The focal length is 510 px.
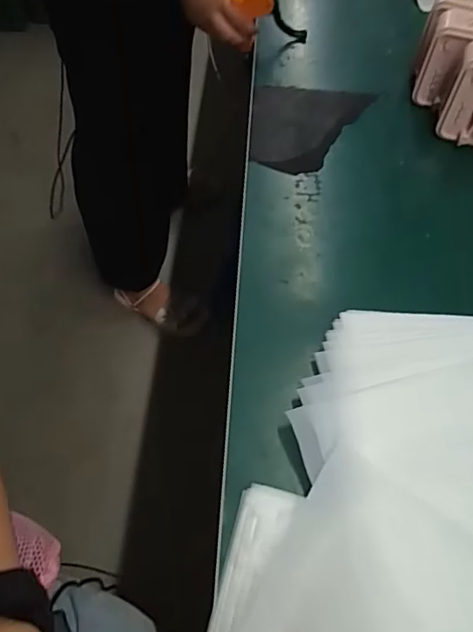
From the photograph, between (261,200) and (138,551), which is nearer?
(261,200)

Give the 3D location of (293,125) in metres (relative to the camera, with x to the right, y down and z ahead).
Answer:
(0.065, -0.221, 0.580)

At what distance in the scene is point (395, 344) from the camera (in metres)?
0.41

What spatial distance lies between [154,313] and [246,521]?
0.96 metres

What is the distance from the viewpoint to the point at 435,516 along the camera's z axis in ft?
1.09

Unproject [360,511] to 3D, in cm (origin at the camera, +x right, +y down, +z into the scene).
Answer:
(7.8, 12.3, 32.9)

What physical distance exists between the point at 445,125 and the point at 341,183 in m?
0.14

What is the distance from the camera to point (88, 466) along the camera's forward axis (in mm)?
1058

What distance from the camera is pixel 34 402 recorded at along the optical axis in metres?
1.11

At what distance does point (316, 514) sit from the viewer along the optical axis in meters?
0.33

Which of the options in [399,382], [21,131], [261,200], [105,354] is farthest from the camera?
[21,131]

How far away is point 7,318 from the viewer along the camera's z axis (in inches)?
47.47

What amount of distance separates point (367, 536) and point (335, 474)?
41 millimetres

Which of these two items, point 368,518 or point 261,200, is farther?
point 261,200

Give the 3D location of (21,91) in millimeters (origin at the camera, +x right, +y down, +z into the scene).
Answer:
(-753, -787, 1714)

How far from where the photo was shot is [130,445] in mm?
1090

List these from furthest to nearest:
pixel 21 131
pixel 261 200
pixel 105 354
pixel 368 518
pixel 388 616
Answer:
pixel 21 131 → pixel 105 354 → pixel 261 200 → pixel 368 518 → pixel 388 616

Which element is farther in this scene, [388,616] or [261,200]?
[261,200]

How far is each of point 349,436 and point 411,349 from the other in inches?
3.94

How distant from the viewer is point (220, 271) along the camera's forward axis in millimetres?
1446

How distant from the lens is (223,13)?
24.81 inches

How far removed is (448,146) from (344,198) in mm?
162

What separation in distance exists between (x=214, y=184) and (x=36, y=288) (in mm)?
563
